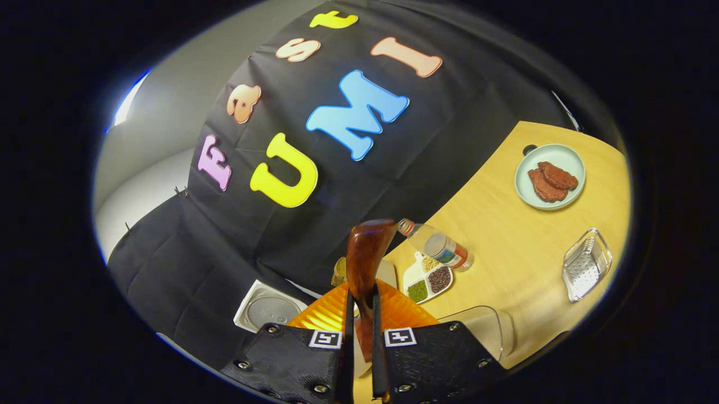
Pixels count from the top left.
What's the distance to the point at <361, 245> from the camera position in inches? Looks like 3.7 in.
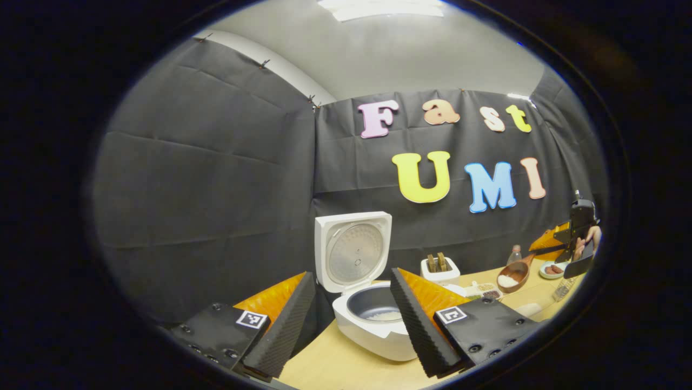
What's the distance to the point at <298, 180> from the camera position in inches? Looks like 41.6 in.
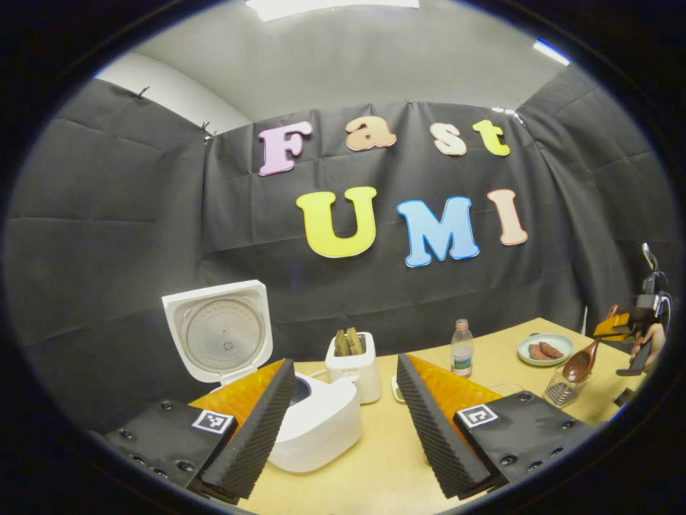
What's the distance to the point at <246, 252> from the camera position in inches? Looks like 39.7 in.
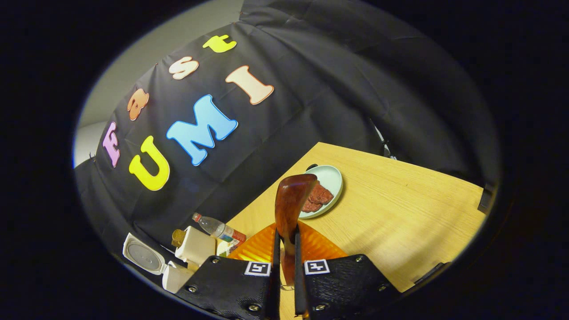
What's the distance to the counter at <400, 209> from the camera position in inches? Looks like 7.0 in.
